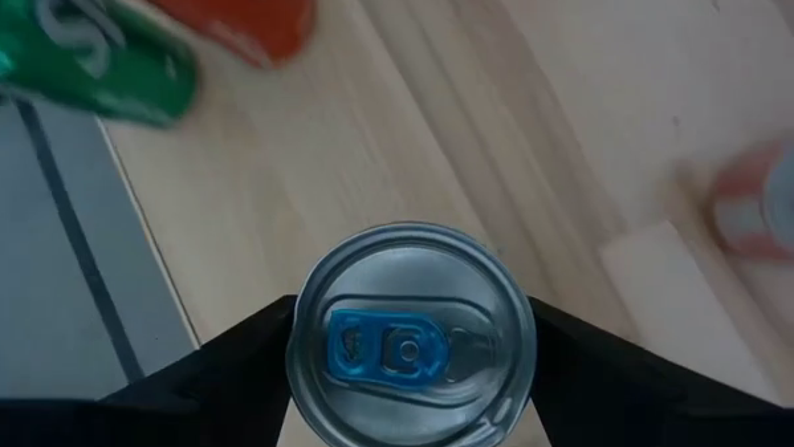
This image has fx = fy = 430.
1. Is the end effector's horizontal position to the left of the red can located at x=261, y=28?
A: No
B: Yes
A
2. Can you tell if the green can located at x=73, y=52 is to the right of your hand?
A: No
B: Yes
A
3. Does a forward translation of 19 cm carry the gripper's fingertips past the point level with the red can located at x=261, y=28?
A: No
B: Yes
B
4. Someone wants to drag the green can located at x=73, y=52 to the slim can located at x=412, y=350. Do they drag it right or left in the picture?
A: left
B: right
B
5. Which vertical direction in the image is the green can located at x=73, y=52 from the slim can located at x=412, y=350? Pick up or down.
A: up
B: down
A
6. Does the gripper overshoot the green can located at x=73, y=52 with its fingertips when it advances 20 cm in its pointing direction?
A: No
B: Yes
B
